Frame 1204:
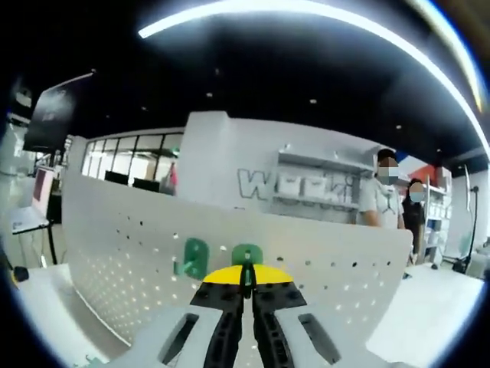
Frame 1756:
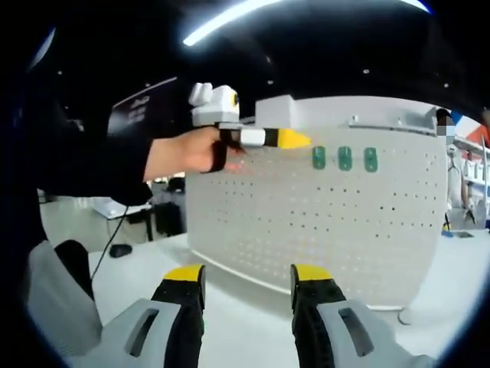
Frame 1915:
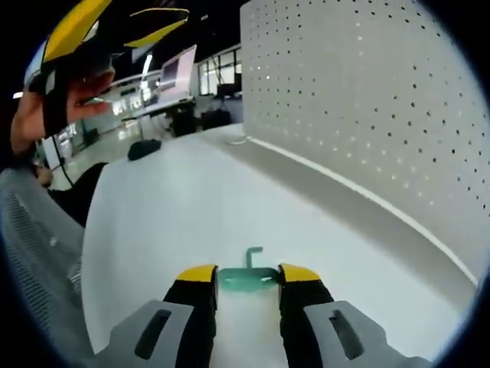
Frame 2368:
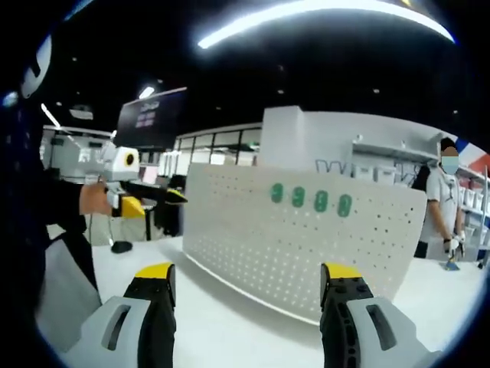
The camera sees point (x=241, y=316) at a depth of 0.32 m.
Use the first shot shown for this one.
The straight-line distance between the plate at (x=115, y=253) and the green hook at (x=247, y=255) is 0.20 m.
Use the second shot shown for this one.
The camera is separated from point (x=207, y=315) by 0.24 m.
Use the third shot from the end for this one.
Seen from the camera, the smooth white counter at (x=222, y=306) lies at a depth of 0.28 m.
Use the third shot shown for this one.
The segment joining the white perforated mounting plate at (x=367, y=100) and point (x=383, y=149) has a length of 0.07 m.
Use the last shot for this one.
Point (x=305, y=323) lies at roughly 0.29 m from the camera.
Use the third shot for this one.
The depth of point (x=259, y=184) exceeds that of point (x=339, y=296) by 0.13 m.
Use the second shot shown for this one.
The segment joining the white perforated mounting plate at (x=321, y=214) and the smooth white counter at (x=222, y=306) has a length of 0.28 m.
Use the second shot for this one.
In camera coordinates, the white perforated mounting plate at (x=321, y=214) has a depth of 0.29 m.
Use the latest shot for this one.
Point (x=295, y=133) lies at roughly 2.64 m from the camera.
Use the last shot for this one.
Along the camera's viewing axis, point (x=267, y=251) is 0.38 m out.
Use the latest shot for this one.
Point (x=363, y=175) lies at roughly 1.68 m from the camera.
